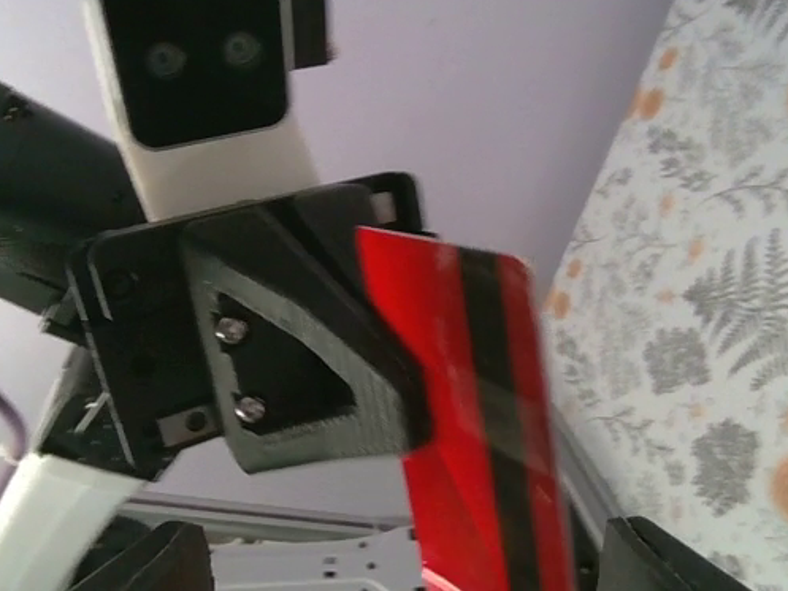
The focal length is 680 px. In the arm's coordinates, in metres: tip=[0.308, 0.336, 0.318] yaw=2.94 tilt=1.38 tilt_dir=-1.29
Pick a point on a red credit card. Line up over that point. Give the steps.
Red credit card: at (449, 293)
Where the gripper would land: (530, 567)
Gap right in the image ≈ 0.017 m, ignoring height (the point only appears left of the landing spot because of the viewpoint)
Gap up in the image ≈ 0.034 m
Image right, in the arm's axes = (cos(yaw), sin(yaw)) = (cos(2.94), sin(2.94)) = (-0.980, 0.200)
Image up, in the arm's axes = (-sin(yaw), cos(yaw)) = (-0.200, -0.980)
Move = gap right × image right + gap up × image up = 0.017 × (-0.980, 0.200) + 0.034 × (-0.200, -0.980) = (-0.023, -0.030) m
Target = tip + move = (0.308, 0.336) + (-0.023, -0.030) = (0.285, 0.306) m
Distance to move = √((-0.023)² + (-0.030)²) = 0.038 m
Lined up already (within 0.02 m)? 0.038 ≥ 0.02, so no
